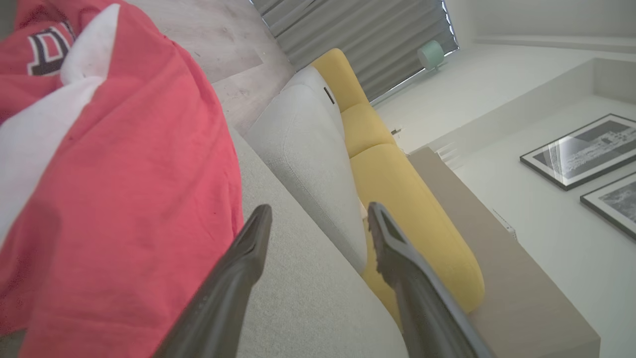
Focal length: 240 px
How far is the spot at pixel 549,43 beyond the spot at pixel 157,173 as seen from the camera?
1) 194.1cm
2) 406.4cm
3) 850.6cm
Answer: 1
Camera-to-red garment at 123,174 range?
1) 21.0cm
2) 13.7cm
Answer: 2
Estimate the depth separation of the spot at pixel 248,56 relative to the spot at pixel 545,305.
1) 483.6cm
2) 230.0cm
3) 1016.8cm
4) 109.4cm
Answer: 4
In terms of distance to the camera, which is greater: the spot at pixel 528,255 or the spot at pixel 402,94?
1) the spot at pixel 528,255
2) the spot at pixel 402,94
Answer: 2
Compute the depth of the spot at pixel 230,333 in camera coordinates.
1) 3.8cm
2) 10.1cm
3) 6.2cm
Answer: 3
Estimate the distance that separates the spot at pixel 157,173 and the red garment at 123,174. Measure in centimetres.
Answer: 1.9cm
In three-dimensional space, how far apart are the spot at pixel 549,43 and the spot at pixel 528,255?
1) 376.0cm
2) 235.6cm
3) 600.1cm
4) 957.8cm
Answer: 2
